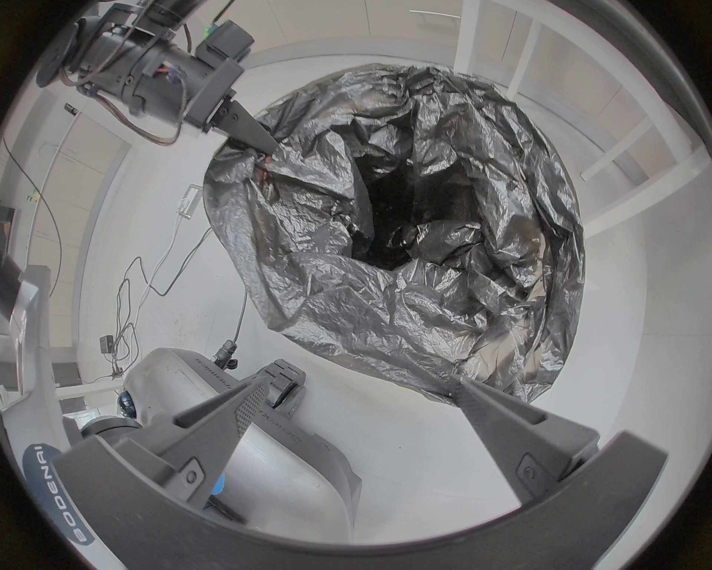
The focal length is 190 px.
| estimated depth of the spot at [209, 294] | 0.434 m. |
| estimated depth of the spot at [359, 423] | 0.340 m. |
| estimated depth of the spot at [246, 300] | 0.413 m. |
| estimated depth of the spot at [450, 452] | 0.302 m. |
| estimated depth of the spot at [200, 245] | 0.462 m. |
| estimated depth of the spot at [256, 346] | 0.393 m. |
